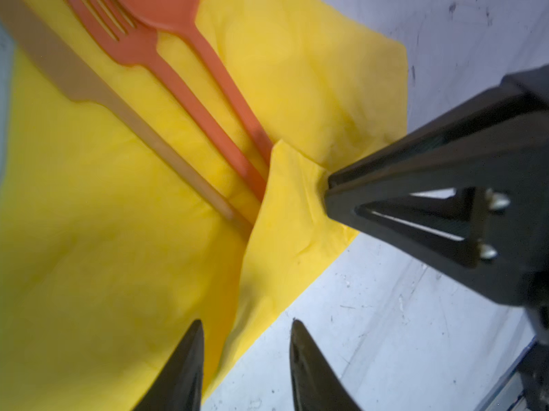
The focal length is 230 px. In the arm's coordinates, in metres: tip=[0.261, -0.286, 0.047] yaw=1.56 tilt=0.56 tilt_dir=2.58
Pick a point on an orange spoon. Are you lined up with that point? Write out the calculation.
Orange spoon: pixel (169, 16)
Going straight down, the gripper lands at: (235, 316)
Error right in the image ≈ -0.029 m
Error up in the image ≈ 0.126 m
Image right, in the arm's axes = (cos(yaw), sin(yaw)) = (cos(1.56), sin(1.56)) = (0.011, 1.000)
Image up, in the arm's axes = (-sin(yaw), cos(yaw)) = (-1.000, 0.011)
Move = error right × image right + error up × image up = -0.029 × (0.011, 1.000) + 0.126 × (-1.000, 0.011) = (-0.126, -0.028) m
Goal = tip + move = (0.261, -0.286) + (-0.126, -0.028) = (0.135, -0.314) m
Distance to move = √((-0.126)² + (-0.028)²) = 0.129 m
Lined up (within 0.02 m)? 0.129 ≥ 0.02, so no
